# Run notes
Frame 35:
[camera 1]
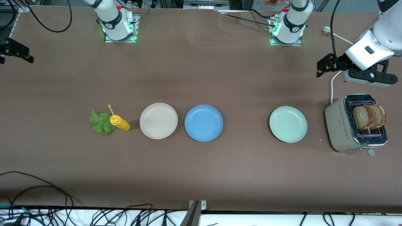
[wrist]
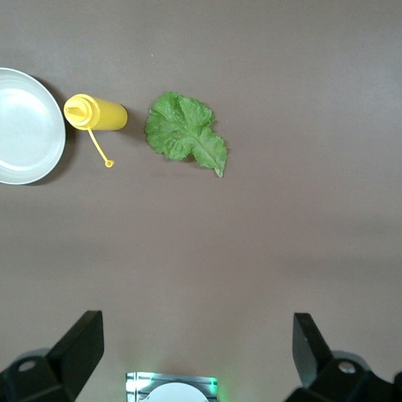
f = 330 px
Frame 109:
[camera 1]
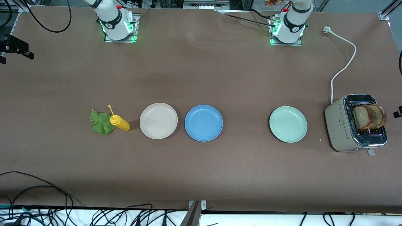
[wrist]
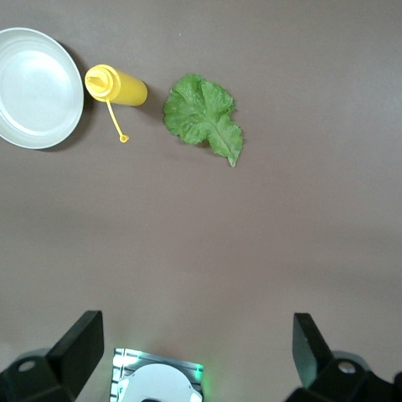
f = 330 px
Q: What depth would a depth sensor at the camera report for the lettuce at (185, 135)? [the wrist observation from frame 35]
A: 56.6 cm
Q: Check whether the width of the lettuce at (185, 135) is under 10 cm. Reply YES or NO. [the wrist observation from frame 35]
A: NO
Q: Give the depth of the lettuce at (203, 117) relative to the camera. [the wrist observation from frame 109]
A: 55.9 cm
